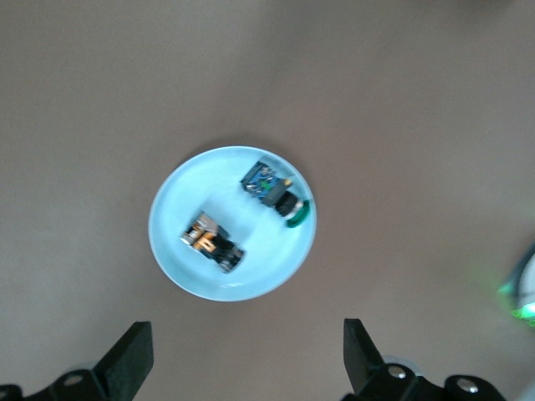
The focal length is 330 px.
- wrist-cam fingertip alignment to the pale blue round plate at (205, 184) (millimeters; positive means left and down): (+61, -67)
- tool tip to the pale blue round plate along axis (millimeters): 196
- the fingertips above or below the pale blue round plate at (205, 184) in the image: below
